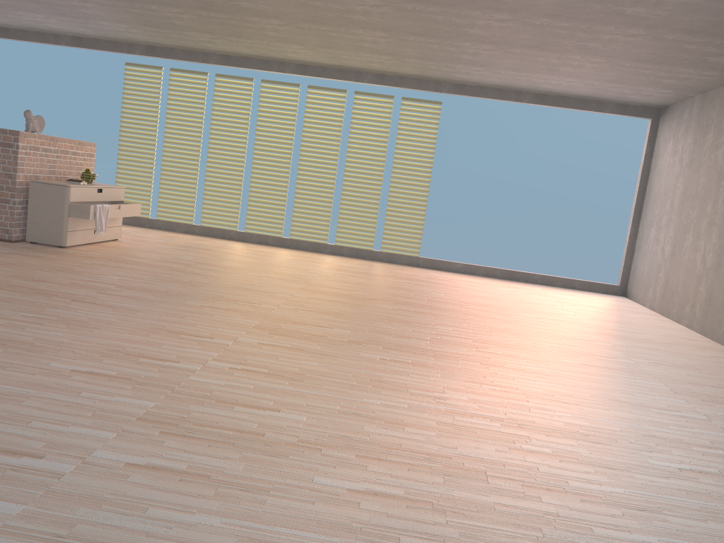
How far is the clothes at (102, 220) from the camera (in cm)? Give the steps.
Edges: (103, 204), (103, 236)
True span ≈ 32.0 cm
Span in the image = 236 − 204 = 32 px
Focal length ≈ 630 px
Depth = focal length × true span / span in the image = 630 × 32.0 / 32 = 630.0 cm
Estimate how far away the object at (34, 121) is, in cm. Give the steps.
Edges: (29, 110), (30, 132)
True span ≈ 22.2 cm
Span in the image = √((30 − 29)² + (132 − 110)²) = 22 px
Depth = focal length × true span / span in the image = 630 × 22.2 / 22 = 635.7 cm
